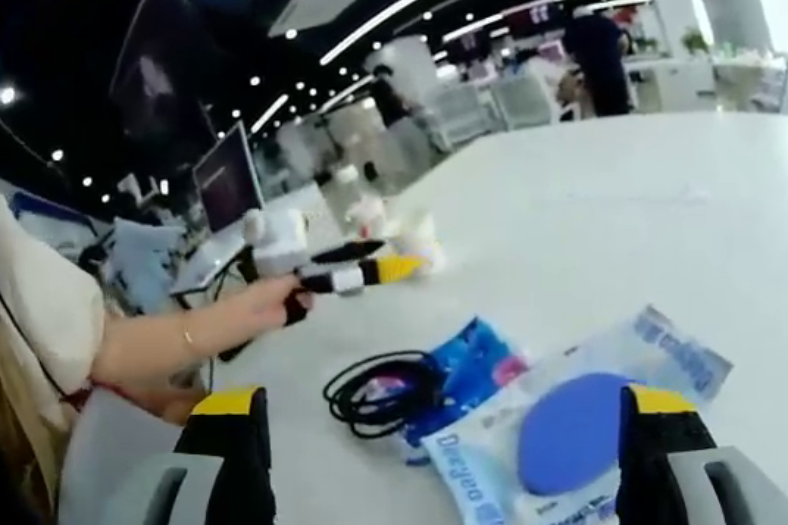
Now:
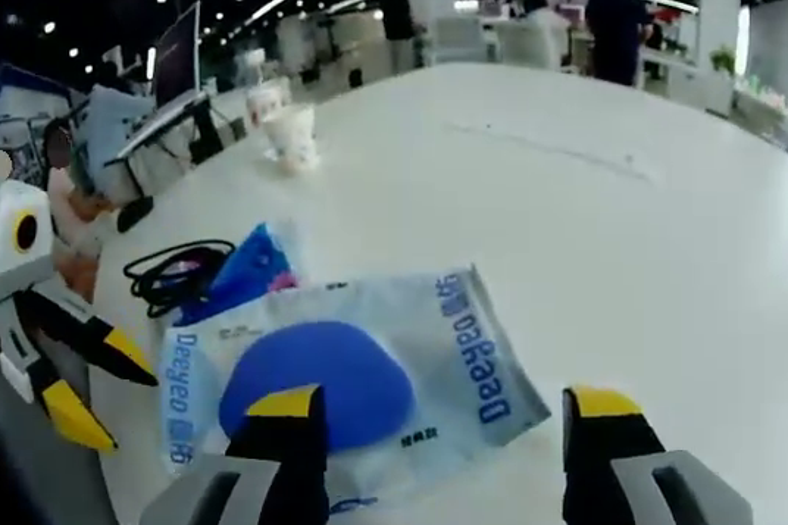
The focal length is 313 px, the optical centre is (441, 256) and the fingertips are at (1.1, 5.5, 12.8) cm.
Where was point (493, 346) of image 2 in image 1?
[689, 345]
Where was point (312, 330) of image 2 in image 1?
[570, 386]
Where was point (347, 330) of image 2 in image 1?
[598, 375]
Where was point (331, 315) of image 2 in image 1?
[578, 372]
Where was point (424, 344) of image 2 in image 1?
[645, 365]
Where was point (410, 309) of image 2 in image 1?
[626, 347]
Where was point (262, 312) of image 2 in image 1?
[517, 391]
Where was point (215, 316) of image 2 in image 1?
[472, 411]
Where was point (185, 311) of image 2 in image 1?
[417, 420]
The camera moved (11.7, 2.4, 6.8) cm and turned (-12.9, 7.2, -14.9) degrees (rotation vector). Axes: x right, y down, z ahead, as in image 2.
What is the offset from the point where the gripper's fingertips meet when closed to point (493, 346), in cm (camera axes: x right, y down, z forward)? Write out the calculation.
In image 1: (689, 345)
Lens distortion: too large to triangulate
Depth by eye ≈ 13.5 cm
Right of the camera = (x - centre x) × depth / focal length = (493 - 441) × 13.5 / 313 = 2.2 cm
Down from the camera = (y - centre y) × depth / focal length = (346 - 256) × 13.5 / 313 = 3.9 cm
From the fingertips = (right, down, depth) - fingertips = (2.2, 3.9, 13.5) - (1.1, 5.5, 12.8) = (1.1, -1.6, 0.7) cm
Would the fingertips close on that exact spot? maybe
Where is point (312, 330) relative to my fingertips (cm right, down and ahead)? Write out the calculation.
In image 1: (570, 386)
Lens distortion: too large to triangulate
Depth by eye ≈ 15.9 cm
Right of the camera ≈ -7.1 cm
Down from the camera ≈ 4.1 cm
From the fingertips = (right, down, depth) - fingertips = (-7.1, 4.1, 15.9) - (1.1, 5.5, 12.8) = (-8.2, -1.4, 3.1) cm
Would the fingertips close on that exact spot? no
